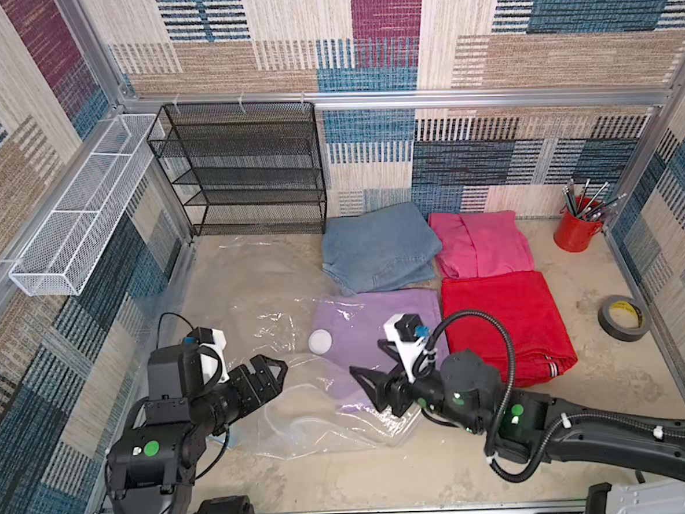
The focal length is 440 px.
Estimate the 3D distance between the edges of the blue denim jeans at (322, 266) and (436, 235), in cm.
29.5
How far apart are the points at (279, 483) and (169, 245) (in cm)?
70.8
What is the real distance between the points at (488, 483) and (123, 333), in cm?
82.3
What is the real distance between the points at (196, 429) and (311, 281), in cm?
57.9
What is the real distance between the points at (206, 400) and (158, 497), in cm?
14.5
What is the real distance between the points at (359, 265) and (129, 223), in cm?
53.2
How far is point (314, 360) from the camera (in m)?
0.864
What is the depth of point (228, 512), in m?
0.655
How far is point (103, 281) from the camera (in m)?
0.897
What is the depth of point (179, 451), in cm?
46.7
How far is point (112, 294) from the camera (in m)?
0.927
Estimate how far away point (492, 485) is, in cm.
81.2
